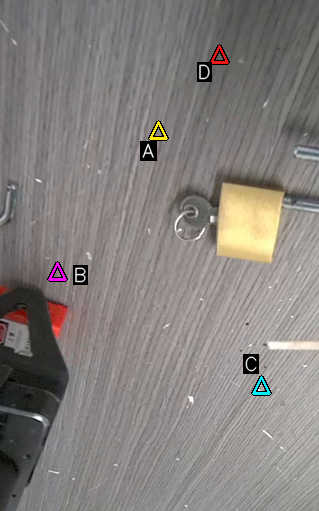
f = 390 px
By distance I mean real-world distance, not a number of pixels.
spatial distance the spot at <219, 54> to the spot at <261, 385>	17.5 centimeters
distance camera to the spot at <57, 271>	24.7 centimeters
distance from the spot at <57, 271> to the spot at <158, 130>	10.1 centimeters
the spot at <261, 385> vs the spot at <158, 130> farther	The spot at <261, 385>
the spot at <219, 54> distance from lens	17.4 centimeters
